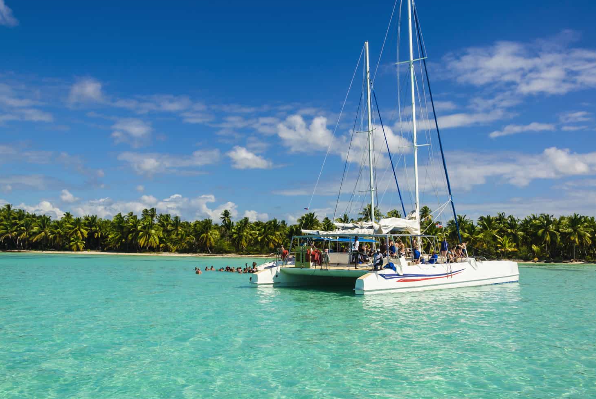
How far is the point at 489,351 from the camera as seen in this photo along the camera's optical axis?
12.7m

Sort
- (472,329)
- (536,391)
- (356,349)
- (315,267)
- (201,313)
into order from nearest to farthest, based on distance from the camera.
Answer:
1. (536,391)
2. (356,349)
3. (472,329)
4. (201,313)
5. (315,267)

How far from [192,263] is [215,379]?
5758cm

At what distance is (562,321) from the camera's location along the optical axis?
1811cm

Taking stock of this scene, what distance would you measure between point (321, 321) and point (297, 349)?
444 centimetres

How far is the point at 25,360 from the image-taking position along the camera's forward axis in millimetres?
11625

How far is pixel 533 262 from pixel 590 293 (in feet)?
157

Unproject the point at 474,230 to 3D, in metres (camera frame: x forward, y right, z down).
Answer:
(73.21, 27.32, 4.81)

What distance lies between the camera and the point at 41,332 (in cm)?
1511

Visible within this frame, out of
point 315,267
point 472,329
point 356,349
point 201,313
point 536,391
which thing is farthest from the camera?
point 315,267

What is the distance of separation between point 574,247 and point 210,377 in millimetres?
73619

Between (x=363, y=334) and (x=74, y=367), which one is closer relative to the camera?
(x=74, y=367)

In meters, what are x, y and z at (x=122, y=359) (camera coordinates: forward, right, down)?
(11.83, -4.32, 3.92)

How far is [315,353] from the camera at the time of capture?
12.4 metres

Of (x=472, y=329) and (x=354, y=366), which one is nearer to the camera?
(x=354, y=366)

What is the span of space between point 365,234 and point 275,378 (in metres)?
16.2

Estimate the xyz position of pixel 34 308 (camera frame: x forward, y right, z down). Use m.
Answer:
(20.49, -11.25, 4.64)

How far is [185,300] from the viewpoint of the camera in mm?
23903

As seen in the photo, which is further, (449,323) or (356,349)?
(449,323)

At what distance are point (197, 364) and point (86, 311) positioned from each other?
10429 mm

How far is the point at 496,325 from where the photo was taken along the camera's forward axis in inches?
649

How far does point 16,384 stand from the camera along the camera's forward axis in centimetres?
980

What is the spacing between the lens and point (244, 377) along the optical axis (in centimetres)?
1036
